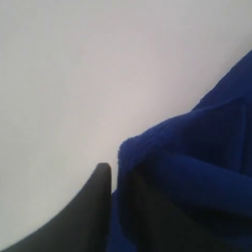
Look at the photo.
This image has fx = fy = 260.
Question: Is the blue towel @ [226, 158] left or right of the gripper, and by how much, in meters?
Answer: From here, 0.07 m to the right.

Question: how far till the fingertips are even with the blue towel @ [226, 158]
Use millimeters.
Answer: Roughly 41 mm ahead of the tips.

